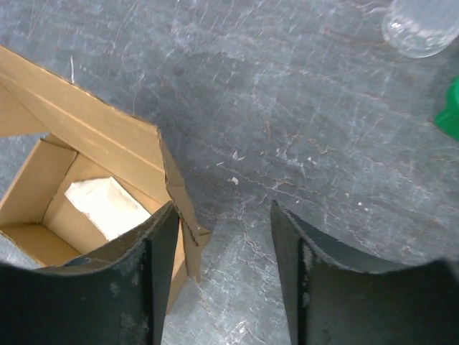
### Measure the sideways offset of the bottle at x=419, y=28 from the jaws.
right: 172 mm

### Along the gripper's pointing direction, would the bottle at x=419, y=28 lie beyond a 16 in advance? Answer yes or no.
no

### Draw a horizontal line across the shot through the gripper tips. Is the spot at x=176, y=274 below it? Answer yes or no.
yes

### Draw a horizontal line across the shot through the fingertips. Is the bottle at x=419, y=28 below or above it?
above

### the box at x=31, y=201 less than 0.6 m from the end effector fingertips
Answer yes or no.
yes

